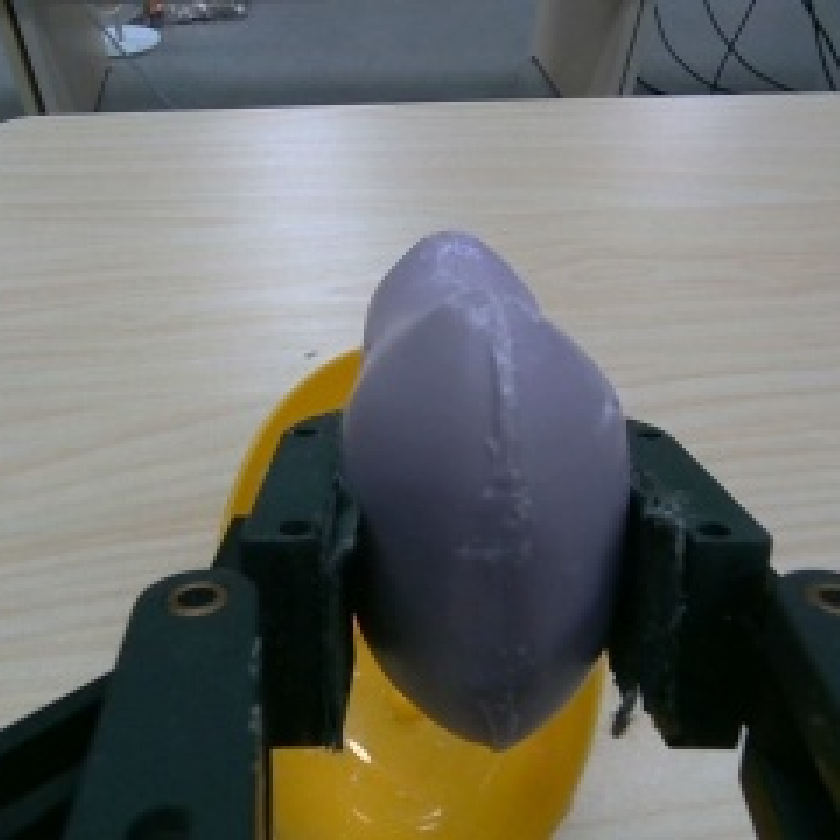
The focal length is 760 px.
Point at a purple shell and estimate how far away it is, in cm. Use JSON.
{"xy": [484, 425], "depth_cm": 7.4}
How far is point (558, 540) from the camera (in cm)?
7.7
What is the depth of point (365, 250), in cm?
32.5
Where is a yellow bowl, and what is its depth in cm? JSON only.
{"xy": [418, 782], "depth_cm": 16.2}
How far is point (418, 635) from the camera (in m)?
0.08
